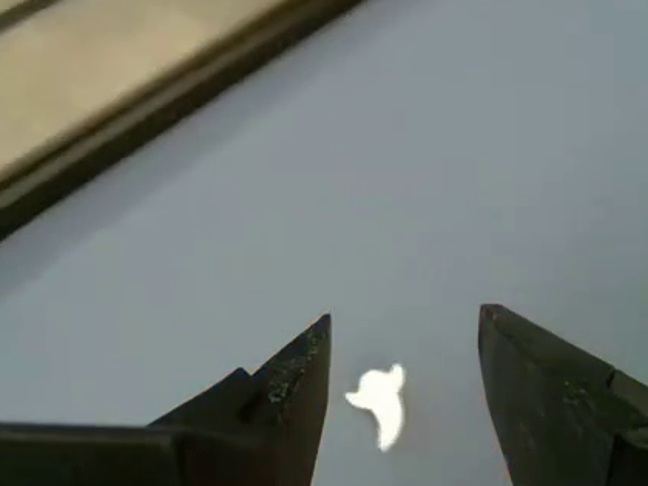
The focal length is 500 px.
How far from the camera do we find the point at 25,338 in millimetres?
240

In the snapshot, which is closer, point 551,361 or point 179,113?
point 551,361

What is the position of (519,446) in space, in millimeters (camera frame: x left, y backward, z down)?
(-33, -82, 34)

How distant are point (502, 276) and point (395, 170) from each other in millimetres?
83

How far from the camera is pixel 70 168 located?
0.26 m

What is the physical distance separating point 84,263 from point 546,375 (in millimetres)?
240

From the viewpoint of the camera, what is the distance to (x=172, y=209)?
27.0 centimetres

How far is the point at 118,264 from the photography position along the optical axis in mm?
256

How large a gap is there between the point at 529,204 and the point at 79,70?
4.019ft

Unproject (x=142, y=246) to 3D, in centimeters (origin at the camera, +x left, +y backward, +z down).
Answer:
(9.3, -26.1, 0.2)

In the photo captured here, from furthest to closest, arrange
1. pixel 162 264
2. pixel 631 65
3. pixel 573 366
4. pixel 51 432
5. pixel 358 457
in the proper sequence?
pixel 631 65
pixel 162 264
pixel 358 457
pixel 573 366
pixel 51 432

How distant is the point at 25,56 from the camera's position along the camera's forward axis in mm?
1241

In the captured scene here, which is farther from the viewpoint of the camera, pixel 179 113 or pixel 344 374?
pixel 179 113

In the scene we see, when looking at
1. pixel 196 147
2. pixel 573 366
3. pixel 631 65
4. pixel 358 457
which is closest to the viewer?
pixel 573 366

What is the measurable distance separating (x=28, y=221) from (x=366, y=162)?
181 millimetres

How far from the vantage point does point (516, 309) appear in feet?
0.81

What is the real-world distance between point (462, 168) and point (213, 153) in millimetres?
142

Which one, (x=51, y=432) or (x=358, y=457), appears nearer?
(x=51, y=432)

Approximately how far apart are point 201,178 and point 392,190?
0.11 metres

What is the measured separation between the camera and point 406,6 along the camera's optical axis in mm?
338

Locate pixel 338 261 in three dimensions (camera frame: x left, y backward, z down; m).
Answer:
(-0.008, -0.258, 0.010)

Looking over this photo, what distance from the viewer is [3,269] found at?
0.833 feet

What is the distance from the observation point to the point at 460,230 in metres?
0.27
